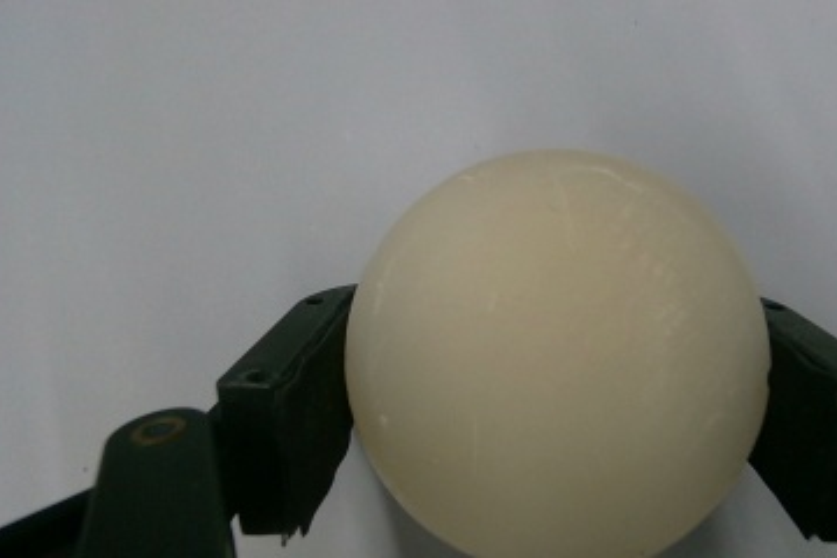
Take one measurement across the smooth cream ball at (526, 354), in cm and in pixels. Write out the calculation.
True size ≈ 6.1 cm
Edges: (347, 354), (768, 354)
Size in the image = 768 - 347 = 421 px
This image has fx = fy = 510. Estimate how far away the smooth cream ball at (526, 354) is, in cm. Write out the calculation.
Distance = focal length * true size / size in the image = 510 * 6.1 / 421 = 7.4 cm
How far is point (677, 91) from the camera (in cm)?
11.9
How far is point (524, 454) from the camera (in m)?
0.067
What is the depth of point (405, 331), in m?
0.071
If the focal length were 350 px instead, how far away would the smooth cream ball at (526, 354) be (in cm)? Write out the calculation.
Distance = focal length * true size / size in the image = 350 * 6.1 / 421 = 5.1 cm
